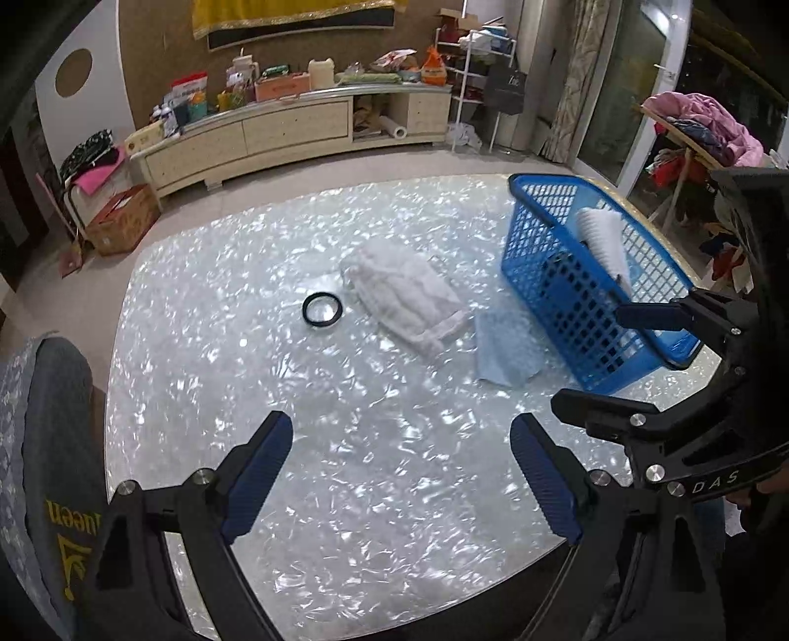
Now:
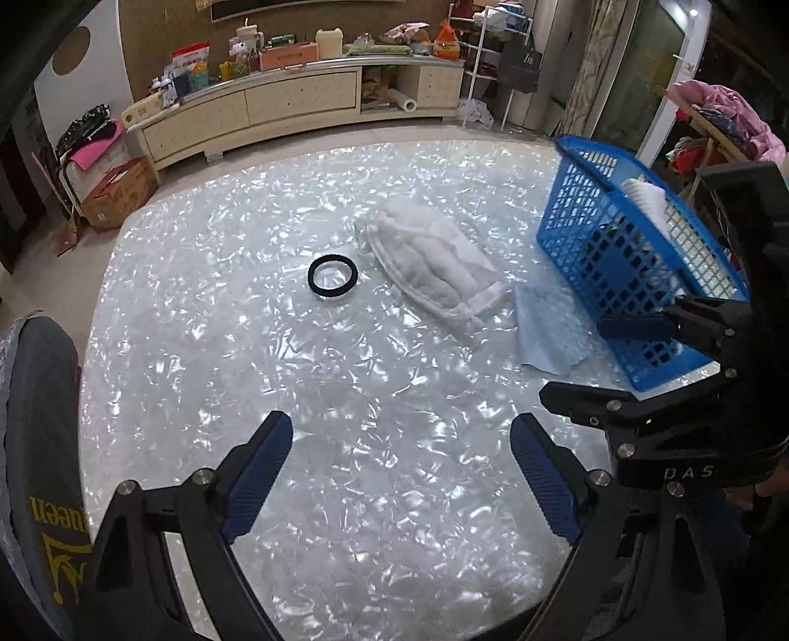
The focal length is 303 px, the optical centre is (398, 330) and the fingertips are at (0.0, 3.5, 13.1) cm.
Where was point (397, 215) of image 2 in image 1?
[375, 256]
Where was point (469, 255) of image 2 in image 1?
[435, 289]
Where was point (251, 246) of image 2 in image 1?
[254, 283]
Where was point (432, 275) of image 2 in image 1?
[403, 308]
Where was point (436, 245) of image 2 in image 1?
[407, 283]
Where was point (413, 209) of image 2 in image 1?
[390, 250]
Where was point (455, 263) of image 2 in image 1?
[422, 297]
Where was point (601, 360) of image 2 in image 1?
[557, 373]
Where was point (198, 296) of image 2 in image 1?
[211, 326]
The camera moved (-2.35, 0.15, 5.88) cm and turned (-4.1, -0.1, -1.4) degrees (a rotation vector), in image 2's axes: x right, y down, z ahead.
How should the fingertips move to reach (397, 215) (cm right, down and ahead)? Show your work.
In image 1: (375, 256)
Lens distortion: small
Corrected for the turn = (375, 256) rotated by (4.1, 0.1, 1.4) degrees = (377, 232)
Parallax in x = 377 − 397 = -20 px
Pixels from centre = 377 − 398 = -21 px
Depth = (focal length × move right − pixels from centre × move ahead) ÷ parallax = (303 × (-2.35) − (-21) × 5.88) ÷ (-20) = (-712.05 − (-123.48)) ÷ (-20) = -588.57 ÷ (-20) = 29.4 cm
Right of the camera ≈ -0.2 cm
Down from the camera ≈ -11.8 cm
From the fingertips = (right, down, depth) − fingertips = (-0.2, -11.8, 29.4) − (0.0, 3.5, 13.1) = (-0.2, -15.3, 16.3) cm
Between the fingers? no
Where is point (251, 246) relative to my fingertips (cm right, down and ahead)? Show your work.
In image 1: (254, 283)
Lens distortion: too large to triangulate
Estimated depth ≈ 28.8 cm
Right of the camera ≈ -15.8 cm
Down from the camera ≈ -9.0 cm
From the fingertips = (right, down, depth) − fingertips = (-15.8, -9.0, 28.8) − (0.0, 3.5, 13.1) = (-15.8, -12.5, 15.7) cm
Between the fingers? no
